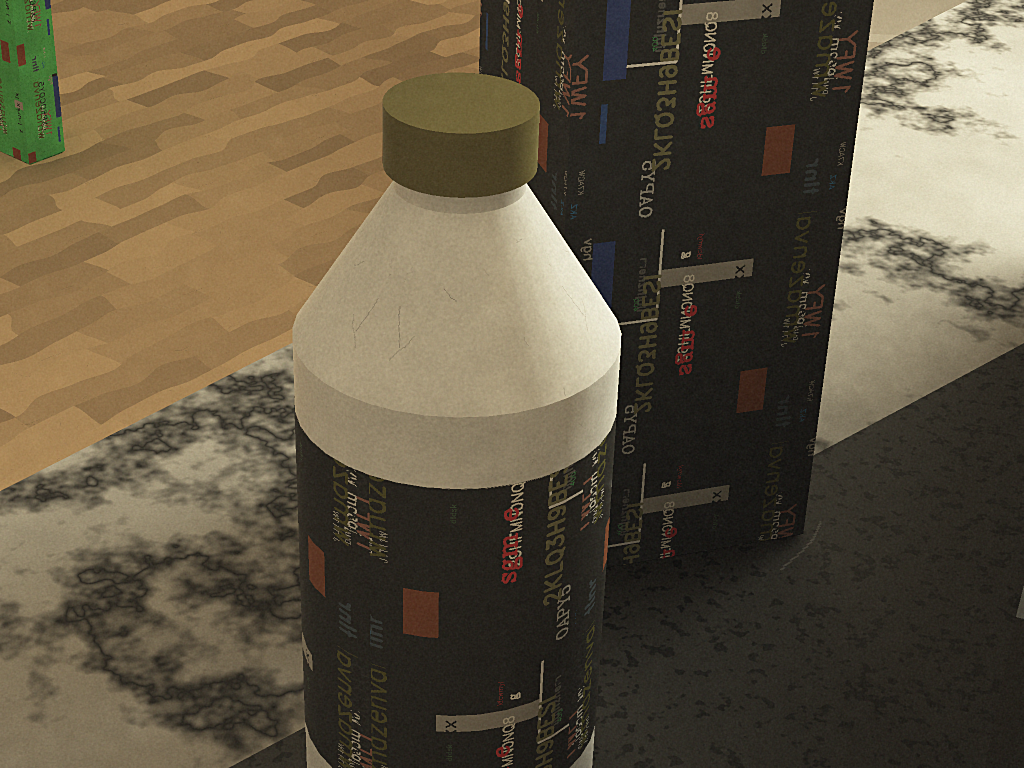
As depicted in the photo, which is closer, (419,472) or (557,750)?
(419,472)

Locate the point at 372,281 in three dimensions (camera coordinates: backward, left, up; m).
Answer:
(-0.366, 0.027, 0.020)

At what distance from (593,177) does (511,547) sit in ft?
0.36

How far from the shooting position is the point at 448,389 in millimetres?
359

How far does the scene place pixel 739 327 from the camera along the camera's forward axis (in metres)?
0.48

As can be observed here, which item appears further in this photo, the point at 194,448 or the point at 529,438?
the point at 194,448

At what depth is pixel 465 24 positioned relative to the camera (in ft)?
10.30

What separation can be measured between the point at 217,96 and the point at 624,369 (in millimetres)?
2449

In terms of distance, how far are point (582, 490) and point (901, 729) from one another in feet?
0.41

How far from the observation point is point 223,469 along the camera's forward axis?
1.795 ft

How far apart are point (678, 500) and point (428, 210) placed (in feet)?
0.56

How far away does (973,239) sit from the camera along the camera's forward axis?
0.69 metres

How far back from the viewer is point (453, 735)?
399mm

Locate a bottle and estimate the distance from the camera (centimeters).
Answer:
[454,456], 36.4 centimeters

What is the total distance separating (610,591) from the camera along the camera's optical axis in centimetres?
50.3

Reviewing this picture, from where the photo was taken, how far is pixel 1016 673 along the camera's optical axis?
307 mm

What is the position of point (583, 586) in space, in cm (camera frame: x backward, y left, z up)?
(-39.8, -1.5, -4.2)

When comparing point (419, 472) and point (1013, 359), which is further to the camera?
point (1013, 359)
